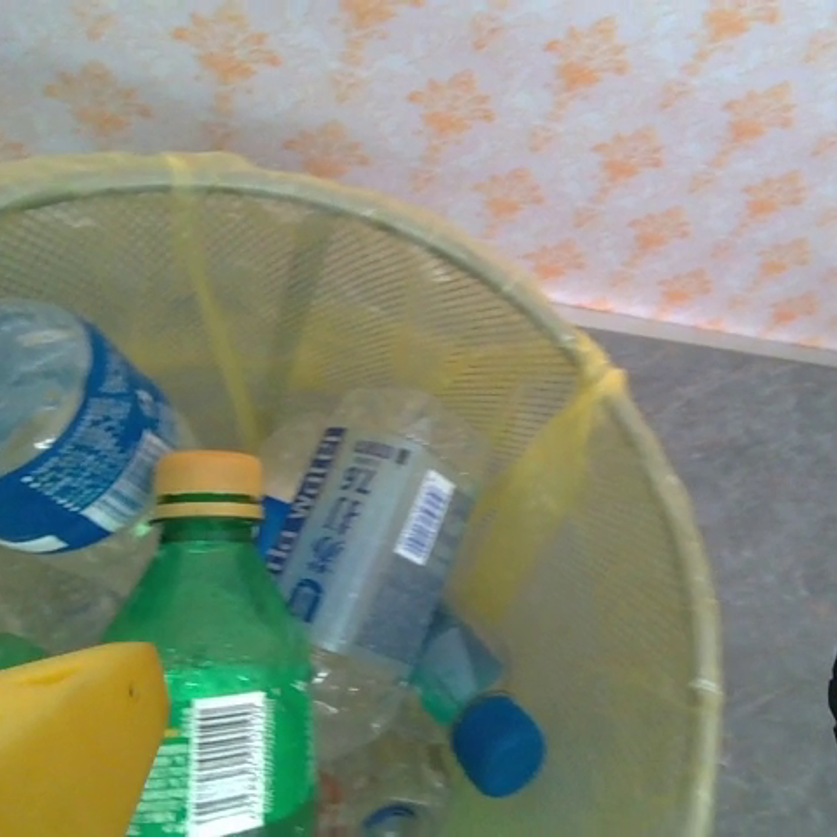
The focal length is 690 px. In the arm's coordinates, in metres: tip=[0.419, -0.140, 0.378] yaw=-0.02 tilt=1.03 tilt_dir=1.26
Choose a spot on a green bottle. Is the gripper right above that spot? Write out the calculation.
Green bottle: pixel (234, 762)
Going straight down, the gripper lands at: (317, 739)
Error right in the image ~ -0.022 m
Error up in the image ~ -0.006 m
Image right, in the arm's axes = (cos(yaw), sin(yaw)) = (cos(-0.02), sin(-0.02)) = (1.000, -0.020)
Image up, in the arm's axes = (-sin(yaw), cos(yaw)) = (0.020, 1.000)
Move = error right * image right + error up * image up = -0.022 * (1.000, -0.020) + (-0.006) * (0.020, 1.000) = (-0.022, -0.006) m
New position = tip + move = (0.419, -0.140) + (-0.022, -0.006) = (0.397, -0.146) m
Length of the move = sqrt((-0.022)**2 + (-0.006)**2) = 0.023 m
Lined up (within 0.02 m)? 0.023 >= 0.02, so no
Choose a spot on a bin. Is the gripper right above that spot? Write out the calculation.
Bin: pixel (260, 288)
Going straight down, the gripper lands at: (317, 739)
Error right in the image ~ -0.036 m
Error up in the image ~ 0.148 m
Image right, in the arm's axes = (cos(yaw), sin(yaw)) = (cos(-0.02), sin(-0.02)) = (1.000, -0.020)
Image up, in the arm's axes = (-sin(yaw), cos(yaw)) = (0.020, 1.000)
Move = error right * image right + error up * image up = -0.036 * (1.000, -0.020) + 0.148 * (0.020, 1.000) = (-0.033, 0.149) m
New position = tip + move = (0.419, -0.140) + (-0.033, 0.149) = (0.386, 0.009) m
Length of the move = sqrt((-0.033)**2 + 0.149**2) = 0.153 m
Lined up (within 0.02 m)? 0.153 >= 0.02, so no
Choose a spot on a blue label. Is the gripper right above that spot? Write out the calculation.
Blue label: pixel (82, 489)
Going straight down, the gripper lands at: (317, 739)
Error right in the image ~ -0.071 m
Error up in the image ~ 0.059 m
Image right, in the arm's axes = (cos(yaw), sin(yaw)) = (cos(-0.02), sin(-0.02)) = (1.000, -0.020)
Image up, in the arm's axes = (-sin(yaw), cos(yaw)) = (0.020, 1.000)
Move = error right * image right + error up * image up = -0.071 * (1.000, -0.020) + 0.059 * (0.020, 1.000) = (-0.070, 0.060) m
New position = tip + move = (0.419, -0.140) + (-0.070, 0.060) = (0.349, -0.080) m
Length of the move = sqrt((-0.070)**2 + 0.060**2) = 0.092 m
Lined up (within 0.02 m)? 0.092 >= 0.02, so no
